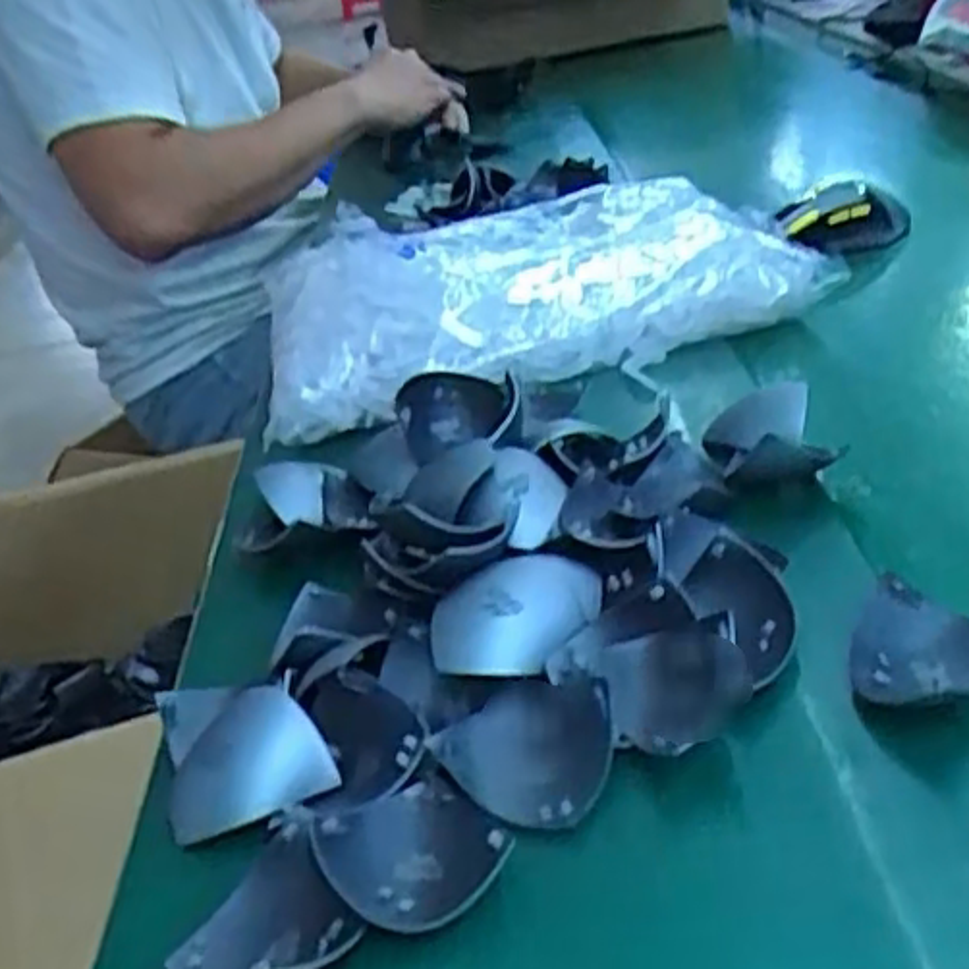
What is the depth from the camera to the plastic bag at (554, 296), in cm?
74.6
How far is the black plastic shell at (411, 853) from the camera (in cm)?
35.7
